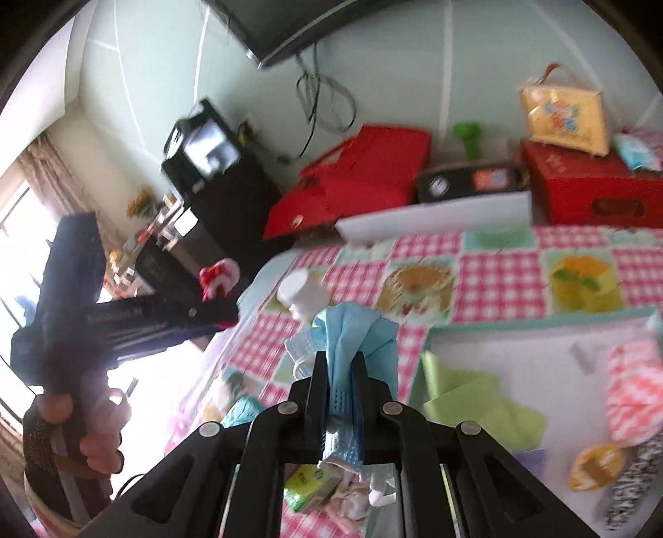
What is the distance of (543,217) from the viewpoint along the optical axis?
351 mm

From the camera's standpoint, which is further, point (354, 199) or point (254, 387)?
point (354, 199)

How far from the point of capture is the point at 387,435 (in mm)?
69

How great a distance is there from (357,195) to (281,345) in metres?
0.325

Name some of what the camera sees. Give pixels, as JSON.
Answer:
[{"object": "beige curtain", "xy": [45, 174]}]

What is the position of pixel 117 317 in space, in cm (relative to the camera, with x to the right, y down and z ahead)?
(-10.7, 1.3, 9.0)

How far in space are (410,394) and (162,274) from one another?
0.741m

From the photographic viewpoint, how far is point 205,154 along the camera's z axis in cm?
79.4

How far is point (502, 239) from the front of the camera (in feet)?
1.023

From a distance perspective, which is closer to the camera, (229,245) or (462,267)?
(462,267)

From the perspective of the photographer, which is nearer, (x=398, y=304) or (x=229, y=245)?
(x=398, y=304)

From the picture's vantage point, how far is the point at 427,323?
0.987ft

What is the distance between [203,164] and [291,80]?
1.686 feet

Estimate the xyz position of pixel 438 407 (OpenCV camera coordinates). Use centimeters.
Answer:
(9.0, 10.1, 19.4)

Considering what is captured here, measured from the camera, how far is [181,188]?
0.634 metres

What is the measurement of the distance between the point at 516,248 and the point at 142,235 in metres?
2.153

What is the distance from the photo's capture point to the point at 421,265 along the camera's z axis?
37.0 cm

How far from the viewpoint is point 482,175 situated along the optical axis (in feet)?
1.113
